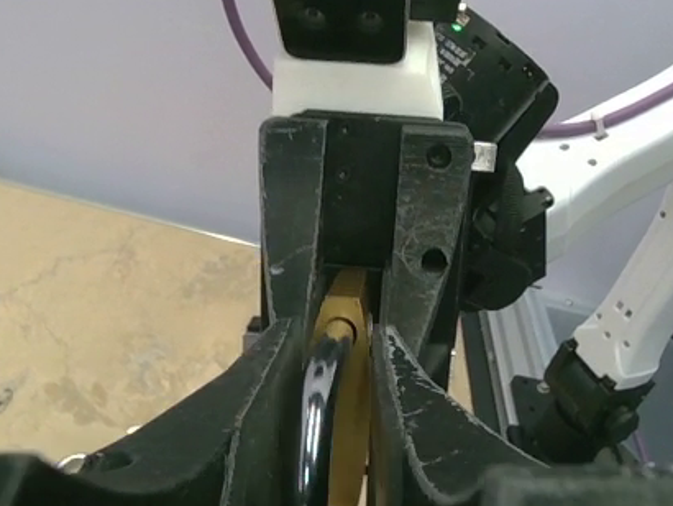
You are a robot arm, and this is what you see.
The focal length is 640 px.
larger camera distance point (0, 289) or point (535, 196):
point (0, 289)
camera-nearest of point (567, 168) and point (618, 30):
point (567, 168)
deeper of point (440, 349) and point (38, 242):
point (38, 242)
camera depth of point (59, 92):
0.786m
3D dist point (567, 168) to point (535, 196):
0.036m
